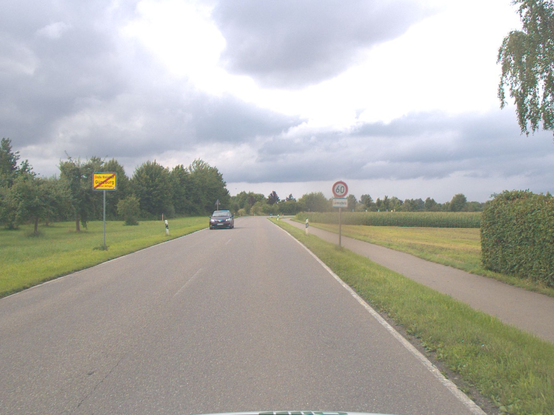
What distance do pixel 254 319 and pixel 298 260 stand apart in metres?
8.49

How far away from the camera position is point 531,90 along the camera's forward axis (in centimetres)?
1393

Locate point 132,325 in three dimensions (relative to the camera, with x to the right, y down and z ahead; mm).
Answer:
(-1871, 1456, 7216)

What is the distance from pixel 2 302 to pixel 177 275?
406cm

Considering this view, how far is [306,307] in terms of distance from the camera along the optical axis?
8.69 meters

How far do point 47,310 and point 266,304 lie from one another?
10.9ft

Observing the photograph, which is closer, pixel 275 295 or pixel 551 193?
pixel 275 295

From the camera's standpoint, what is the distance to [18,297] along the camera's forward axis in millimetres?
9810

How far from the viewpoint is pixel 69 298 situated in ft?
31.6

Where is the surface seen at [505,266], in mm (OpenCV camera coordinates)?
(6905, 1704, 16931)

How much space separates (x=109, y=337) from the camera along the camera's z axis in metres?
6.61

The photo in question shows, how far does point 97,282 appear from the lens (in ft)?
38.2

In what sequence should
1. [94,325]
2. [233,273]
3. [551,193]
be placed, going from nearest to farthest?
[94,325] < [233,273] < [551,193]

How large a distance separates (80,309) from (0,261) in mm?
10261

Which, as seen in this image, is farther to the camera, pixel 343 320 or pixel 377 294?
pixel 377 294

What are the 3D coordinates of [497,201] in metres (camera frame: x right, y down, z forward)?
(7.22, -0.20, 18.36)

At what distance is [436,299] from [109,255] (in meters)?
11.8

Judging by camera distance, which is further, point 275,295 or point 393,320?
point 275,295

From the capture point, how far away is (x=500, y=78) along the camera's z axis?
16991 millimetres

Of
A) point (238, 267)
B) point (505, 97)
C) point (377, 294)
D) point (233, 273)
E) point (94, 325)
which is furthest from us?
point (505, 97)

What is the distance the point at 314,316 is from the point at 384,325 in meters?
1.06

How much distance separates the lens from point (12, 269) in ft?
47.4

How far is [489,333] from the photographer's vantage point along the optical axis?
276 inches
